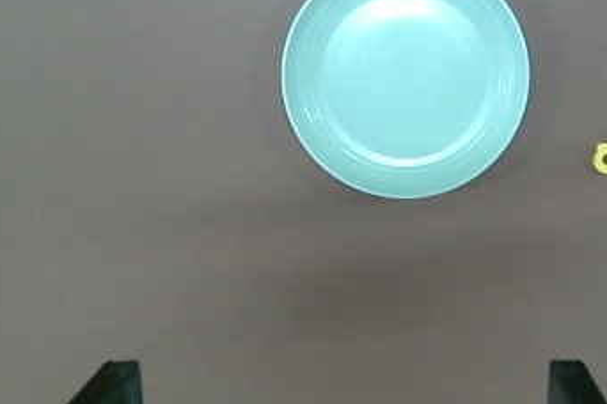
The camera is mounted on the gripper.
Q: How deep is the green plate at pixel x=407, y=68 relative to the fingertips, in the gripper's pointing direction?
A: 0.407 m along the approach axis.
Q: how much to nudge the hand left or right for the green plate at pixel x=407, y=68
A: Just about 0.023 m to the right.
